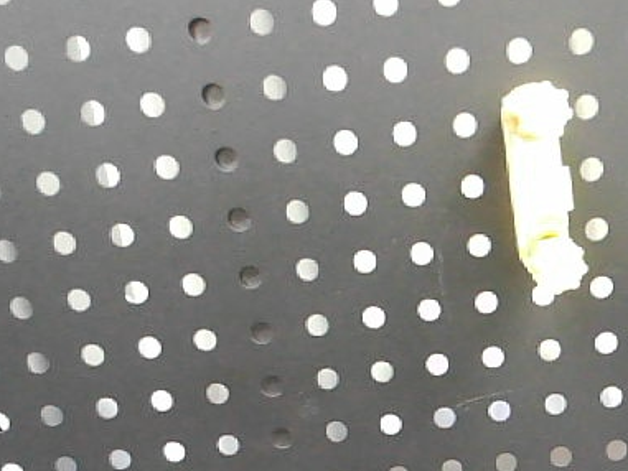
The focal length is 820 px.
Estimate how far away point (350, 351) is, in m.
0.229
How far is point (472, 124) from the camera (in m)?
0.215
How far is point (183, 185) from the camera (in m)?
0.219
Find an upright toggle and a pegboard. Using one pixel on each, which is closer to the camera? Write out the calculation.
Upright toggle: at (538, 188), depth ≈ 20.1 cm
Pegboard: at (150, 313), depth ≈ 22.7 cm
Comparison: 20.1 < 22.7
Closer: upright toggle
